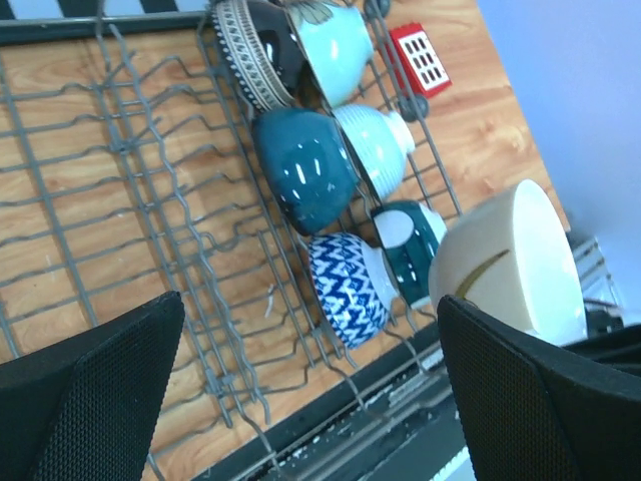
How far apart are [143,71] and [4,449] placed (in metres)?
0.421

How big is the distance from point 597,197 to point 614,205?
2.8cm

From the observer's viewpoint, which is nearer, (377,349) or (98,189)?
(98,189)

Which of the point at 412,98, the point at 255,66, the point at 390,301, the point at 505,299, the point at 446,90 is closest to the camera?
the point at 505,299

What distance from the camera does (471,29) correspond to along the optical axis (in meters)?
0.699

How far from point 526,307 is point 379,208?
9.65 inches

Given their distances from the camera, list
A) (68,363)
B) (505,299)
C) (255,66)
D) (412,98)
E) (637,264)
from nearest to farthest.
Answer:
1. (68,363)
2. (505,299)
3. (255,66)
4. (412,98)
5. (637,264)

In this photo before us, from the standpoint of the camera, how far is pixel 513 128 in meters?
0.703

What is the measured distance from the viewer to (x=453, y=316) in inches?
5.13

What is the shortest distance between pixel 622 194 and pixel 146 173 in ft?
2.345

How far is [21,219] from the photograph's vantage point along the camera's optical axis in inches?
13.36

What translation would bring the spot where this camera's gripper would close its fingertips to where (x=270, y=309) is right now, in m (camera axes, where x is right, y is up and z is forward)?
(-0.045, -0.049, 0.285)

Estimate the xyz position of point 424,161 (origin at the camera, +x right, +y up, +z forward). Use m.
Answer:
(0.139, 0.106, 0.587)

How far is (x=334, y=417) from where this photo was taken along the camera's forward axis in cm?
44.6

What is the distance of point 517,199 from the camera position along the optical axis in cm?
23.1

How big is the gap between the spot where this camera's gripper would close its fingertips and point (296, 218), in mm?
228

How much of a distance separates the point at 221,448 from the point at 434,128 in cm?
48.0

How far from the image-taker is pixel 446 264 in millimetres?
243

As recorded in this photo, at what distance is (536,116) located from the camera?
75.9 cm

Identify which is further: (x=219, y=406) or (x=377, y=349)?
(x=377, y=349)

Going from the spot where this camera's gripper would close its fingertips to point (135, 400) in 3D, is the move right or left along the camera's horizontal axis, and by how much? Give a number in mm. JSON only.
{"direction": "left", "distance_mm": 42}

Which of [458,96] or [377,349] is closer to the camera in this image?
[377,349]

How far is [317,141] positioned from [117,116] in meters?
0.187

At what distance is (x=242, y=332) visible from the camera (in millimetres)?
416

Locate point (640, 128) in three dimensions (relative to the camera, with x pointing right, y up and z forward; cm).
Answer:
(47.6, 16.6, 65.1)

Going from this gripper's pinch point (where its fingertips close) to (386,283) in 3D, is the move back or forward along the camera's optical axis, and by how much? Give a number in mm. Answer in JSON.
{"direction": "forward", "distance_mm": 242}

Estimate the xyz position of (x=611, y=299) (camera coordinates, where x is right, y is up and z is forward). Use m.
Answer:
(0.501, -0.101, 0.750)
